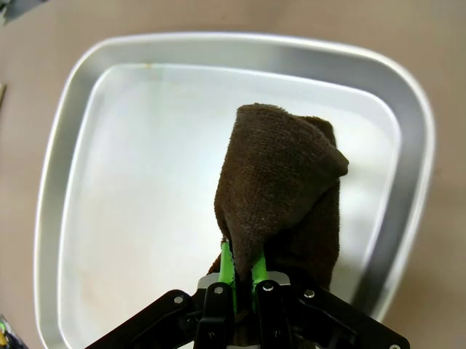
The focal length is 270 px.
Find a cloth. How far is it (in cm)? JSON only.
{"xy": [280, 182], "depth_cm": 11.6}
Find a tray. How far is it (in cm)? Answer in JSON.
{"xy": [233, 43], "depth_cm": 16.3}
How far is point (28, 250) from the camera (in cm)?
26.8
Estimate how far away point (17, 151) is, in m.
0.288
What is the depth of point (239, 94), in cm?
17.9
